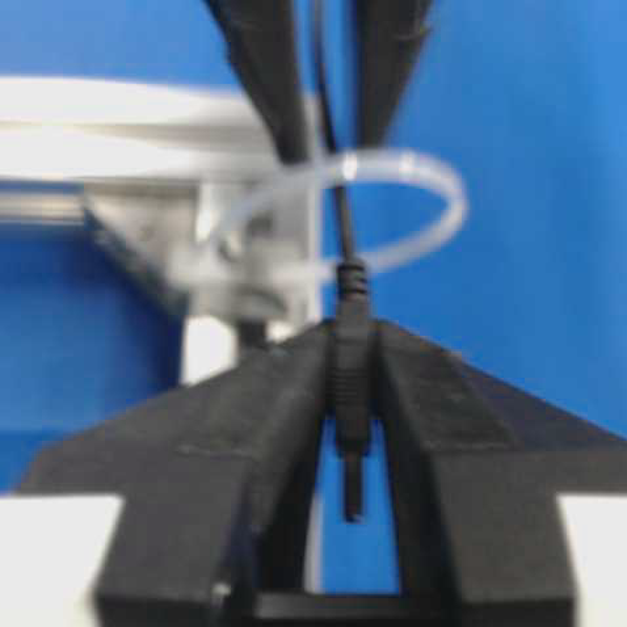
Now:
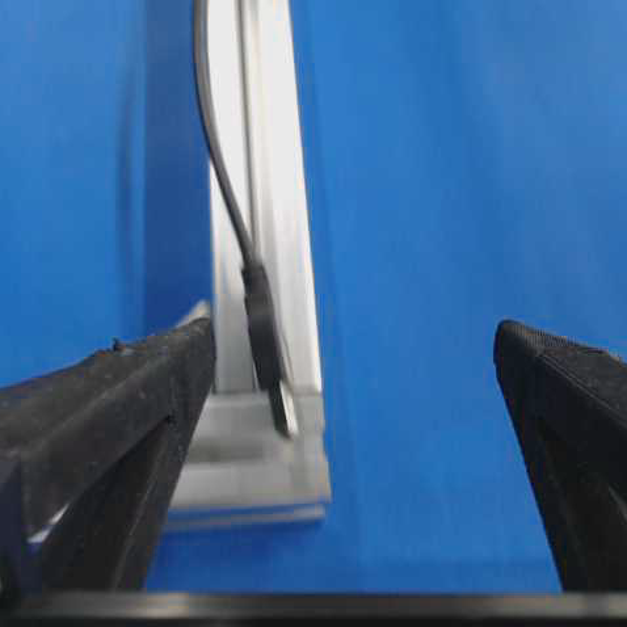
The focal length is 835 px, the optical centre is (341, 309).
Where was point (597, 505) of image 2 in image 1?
on the gripper
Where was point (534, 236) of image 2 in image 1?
out of view
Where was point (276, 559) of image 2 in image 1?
out of view
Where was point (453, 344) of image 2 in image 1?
out of view
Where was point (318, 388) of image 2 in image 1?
out of view
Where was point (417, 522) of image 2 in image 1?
out of view
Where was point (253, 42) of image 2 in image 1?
out of view
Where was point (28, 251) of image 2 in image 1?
out of view
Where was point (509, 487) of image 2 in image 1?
out of view
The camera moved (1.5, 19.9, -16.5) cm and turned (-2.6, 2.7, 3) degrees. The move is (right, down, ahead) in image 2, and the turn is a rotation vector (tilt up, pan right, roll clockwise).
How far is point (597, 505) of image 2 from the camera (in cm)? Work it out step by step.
Same point in image 1: it moves with the camera, so can't triangulate
Depth by eye ≈ 12.0 cm
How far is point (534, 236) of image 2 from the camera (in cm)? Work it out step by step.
Same point in image 1: out of view, so can't triangulate
Depth by eye ≈ 30.5 cm
